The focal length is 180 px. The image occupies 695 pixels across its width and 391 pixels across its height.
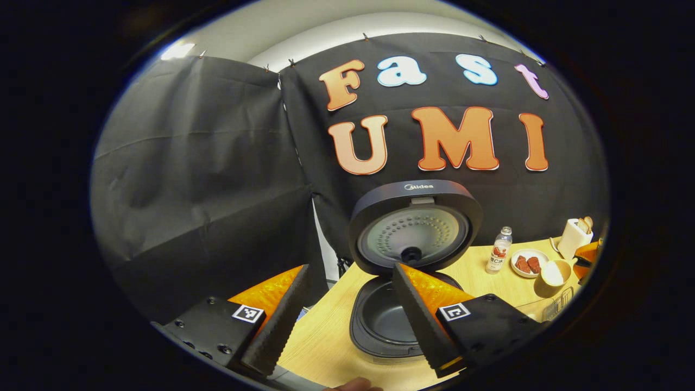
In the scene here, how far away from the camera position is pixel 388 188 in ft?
0.76

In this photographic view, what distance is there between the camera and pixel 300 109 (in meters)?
0.95

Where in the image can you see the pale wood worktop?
(326,336)

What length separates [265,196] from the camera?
772mm

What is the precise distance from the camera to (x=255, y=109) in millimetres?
759

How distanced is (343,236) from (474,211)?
1.01 metres

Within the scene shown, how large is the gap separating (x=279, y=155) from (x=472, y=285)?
3.673ft

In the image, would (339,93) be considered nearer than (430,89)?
No

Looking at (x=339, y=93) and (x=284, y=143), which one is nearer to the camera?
(x=339, y=93)

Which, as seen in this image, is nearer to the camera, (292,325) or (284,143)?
(292,325)

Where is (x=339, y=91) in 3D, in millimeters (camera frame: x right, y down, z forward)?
(-48, -669, 784)

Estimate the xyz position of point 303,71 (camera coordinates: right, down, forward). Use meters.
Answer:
(-0.302, -0.974, 0.844)

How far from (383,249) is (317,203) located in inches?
33.36

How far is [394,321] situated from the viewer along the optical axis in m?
0.31

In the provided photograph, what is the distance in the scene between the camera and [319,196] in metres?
1.10

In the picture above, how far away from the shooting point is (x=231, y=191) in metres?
0.61

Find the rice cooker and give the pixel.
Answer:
(404, 260)

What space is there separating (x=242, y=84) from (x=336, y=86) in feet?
1.87

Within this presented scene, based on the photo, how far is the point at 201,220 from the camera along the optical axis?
18.10 inches
